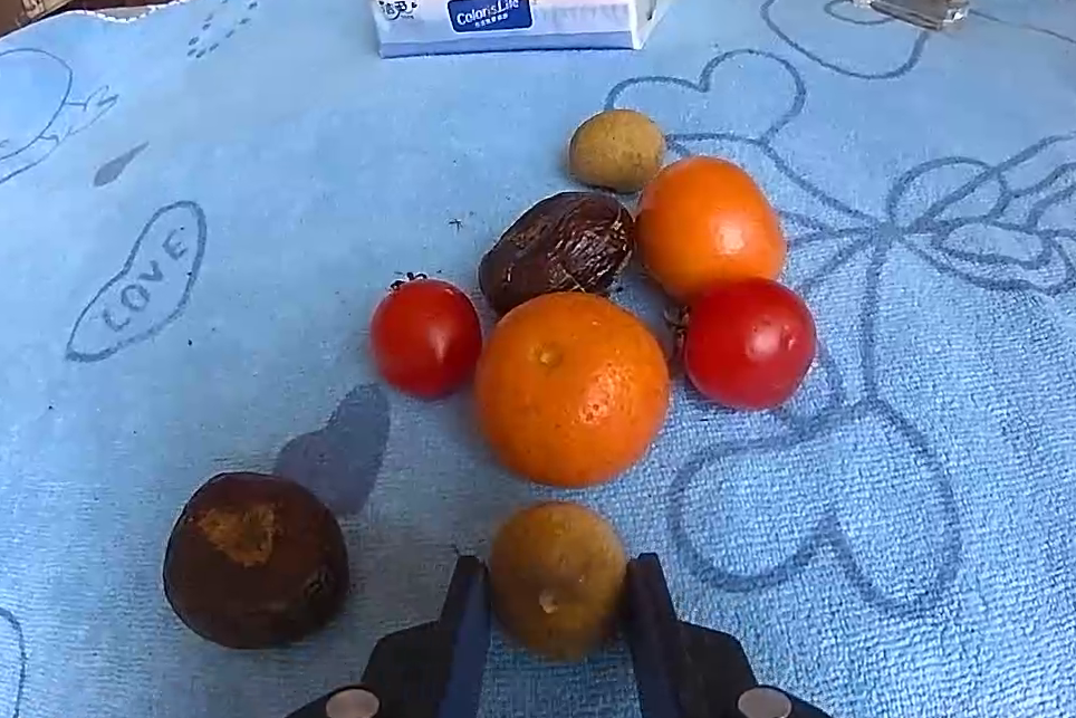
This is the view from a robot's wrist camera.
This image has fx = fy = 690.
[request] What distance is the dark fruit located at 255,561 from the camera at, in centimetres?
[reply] 12.3 cm, roughly.
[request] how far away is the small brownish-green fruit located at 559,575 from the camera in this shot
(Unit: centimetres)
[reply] It's 11.3 cm away.
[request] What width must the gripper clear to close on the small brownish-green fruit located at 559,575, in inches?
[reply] Around 0.9 in, I'd say.
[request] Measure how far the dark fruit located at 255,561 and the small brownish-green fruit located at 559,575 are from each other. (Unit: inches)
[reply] Around 2.4 in, point to point.
